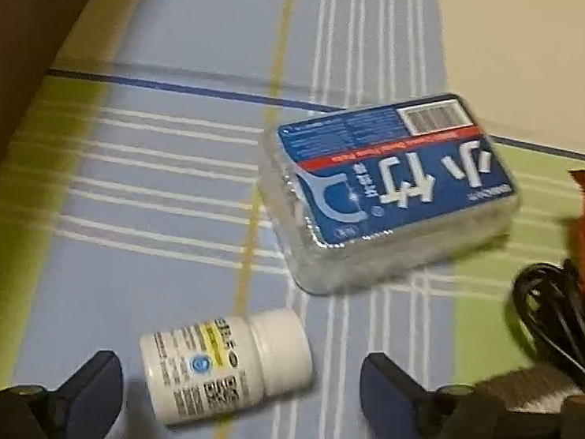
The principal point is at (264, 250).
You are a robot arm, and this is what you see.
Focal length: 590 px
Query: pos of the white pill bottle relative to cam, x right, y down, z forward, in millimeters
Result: [-5, 40, 158]
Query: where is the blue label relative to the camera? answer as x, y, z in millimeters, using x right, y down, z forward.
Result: [46, -9, 185]
